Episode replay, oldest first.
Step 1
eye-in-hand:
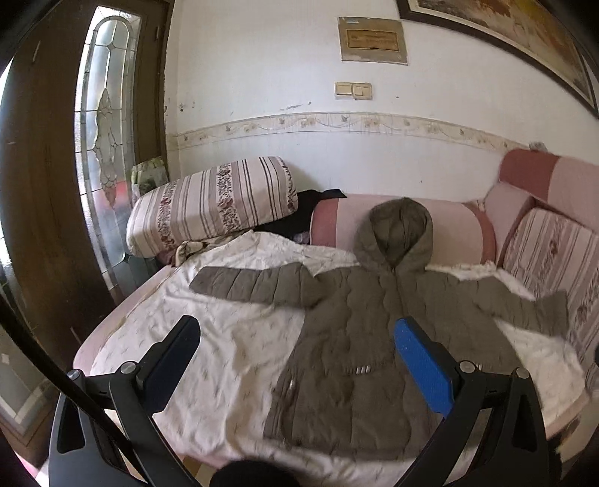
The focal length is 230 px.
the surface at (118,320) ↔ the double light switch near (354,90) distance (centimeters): 129
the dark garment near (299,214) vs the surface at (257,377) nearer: surface at (257,377)
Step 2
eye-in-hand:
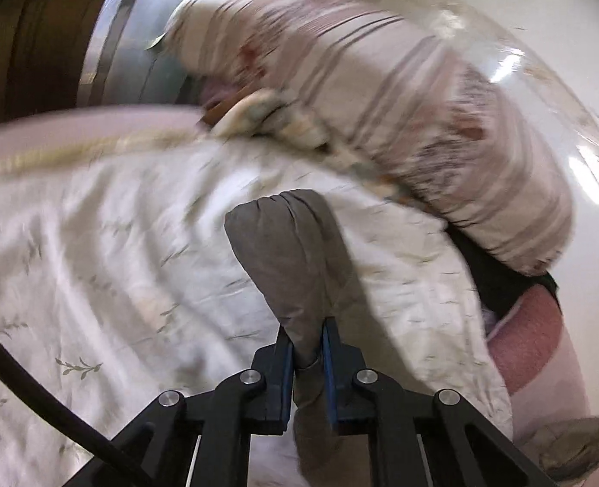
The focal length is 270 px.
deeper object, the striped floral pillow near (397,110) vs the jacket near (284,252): striped floral pillow
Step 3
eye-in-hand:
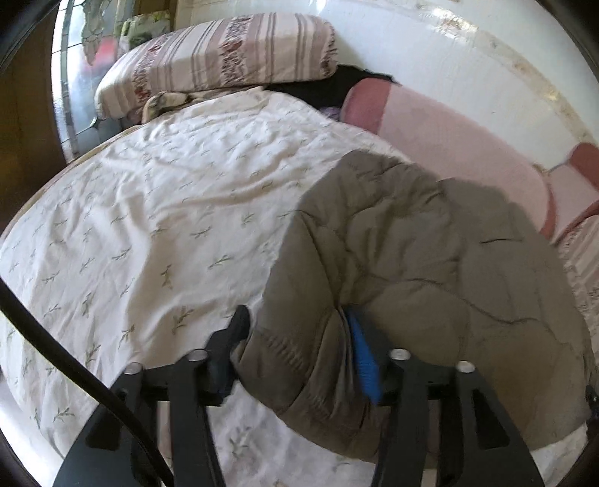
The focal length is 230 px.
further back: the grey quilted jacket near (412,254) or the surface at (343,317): grey quilted jacket near (412,254)
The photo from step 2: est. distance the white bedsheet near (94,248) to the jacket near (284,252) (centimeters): 12
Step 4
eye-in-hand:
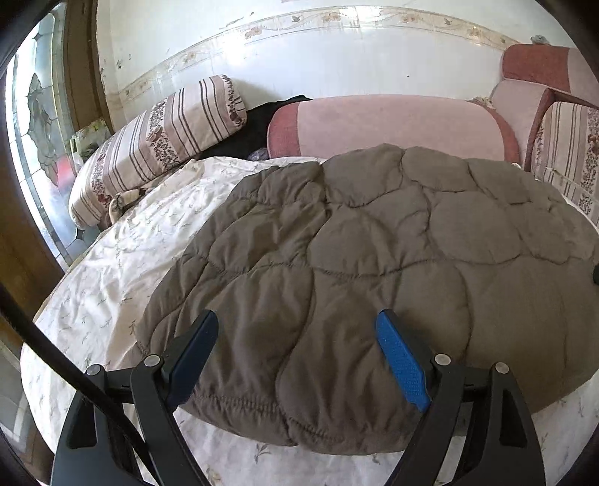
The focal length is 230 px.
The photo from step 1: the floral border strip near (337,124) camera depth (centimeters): 95
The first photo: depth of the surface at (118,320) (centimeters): 50
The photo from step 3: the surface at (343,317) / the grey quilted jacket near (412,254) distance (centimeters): 8
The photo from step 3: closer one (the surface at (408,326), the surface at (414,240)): surface at (408,326)
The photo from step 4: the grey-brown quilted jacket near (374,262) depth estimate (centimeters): 14
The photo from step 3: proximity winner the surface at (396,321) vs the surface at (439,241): surface at (396,321)
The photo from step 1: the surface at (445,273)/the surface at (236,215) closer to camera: surface at (445,273)
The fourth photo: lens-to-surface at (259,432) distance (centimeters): 10
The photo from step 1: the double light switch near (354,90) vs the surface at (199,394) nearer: surface at (199,394)
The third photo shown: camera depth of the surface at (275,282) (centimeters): 12
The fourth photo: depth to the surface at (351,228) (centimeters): 17
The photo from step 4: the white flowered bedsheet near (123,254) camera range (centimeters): 38
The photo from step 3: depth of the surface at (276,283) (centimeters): 12
